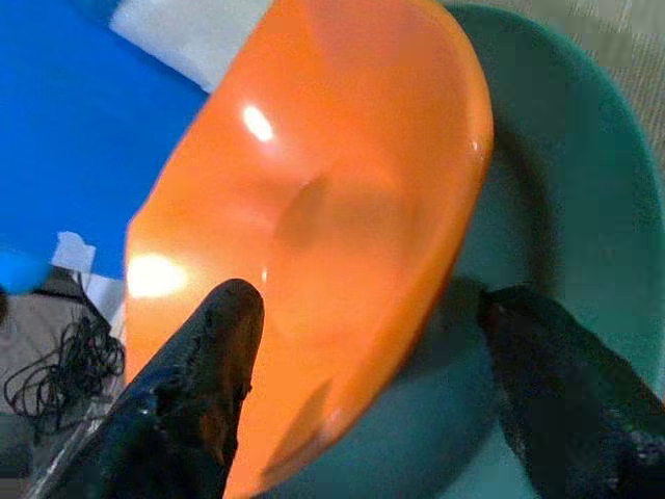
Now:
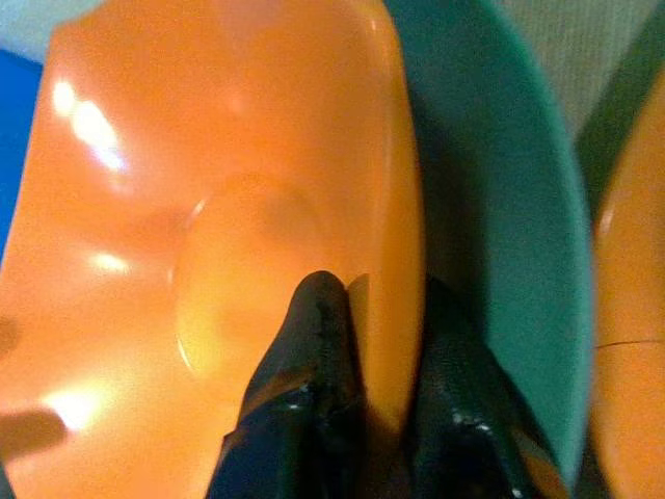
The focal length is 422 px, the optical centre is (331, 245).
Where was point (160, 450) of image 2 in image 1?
hidden
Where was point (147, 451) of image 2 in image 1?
hidden
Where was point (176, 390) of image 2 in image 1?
hidden
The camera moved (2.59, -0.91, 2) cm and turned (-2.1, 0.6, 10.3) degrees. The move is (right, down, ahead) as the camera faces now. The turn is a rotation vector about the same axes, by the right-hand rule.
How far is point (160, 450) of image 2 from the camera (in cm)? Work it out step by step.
In image 1: hidden, so can't triangulate
Depth ≈ 15.7 cm
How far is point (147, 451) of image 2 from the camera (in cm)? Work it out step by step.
In image 1: hidden, so can't triangulate
Depth ≈ 15.9 cm
